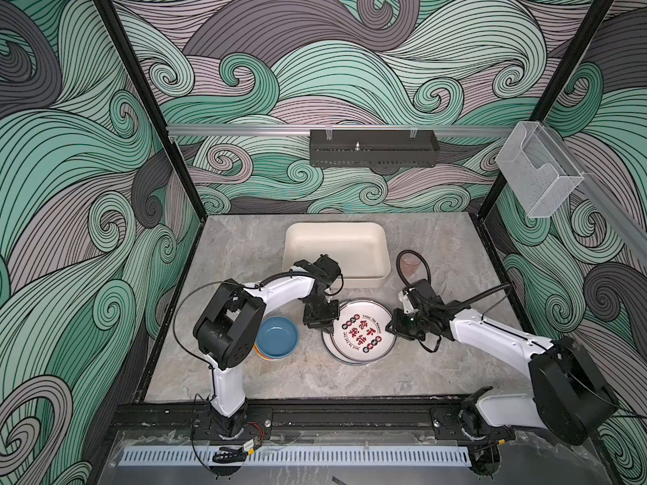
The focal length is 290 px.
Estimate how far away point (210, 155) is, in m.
1.072
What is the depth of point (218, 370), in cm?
53.1
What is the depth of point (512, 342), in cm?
50.1
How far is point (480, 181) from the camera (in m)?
1.180
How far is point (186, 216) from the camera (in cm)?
117.9
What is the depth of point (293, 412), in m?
0.776
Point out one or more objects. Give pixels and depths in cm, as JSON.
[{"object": "white slotted cable duct", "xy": [355, 455], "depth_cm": 71.0}, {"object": "black base rail", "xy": [138, 418], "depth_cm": 76.2}]
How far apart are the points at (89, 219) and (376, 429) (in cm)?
86.8
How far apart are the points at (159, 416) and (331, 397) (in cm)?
45.0
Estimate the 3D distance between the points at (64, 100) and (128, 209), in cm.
29.4
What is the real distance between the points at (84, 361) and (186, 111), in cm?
75.4
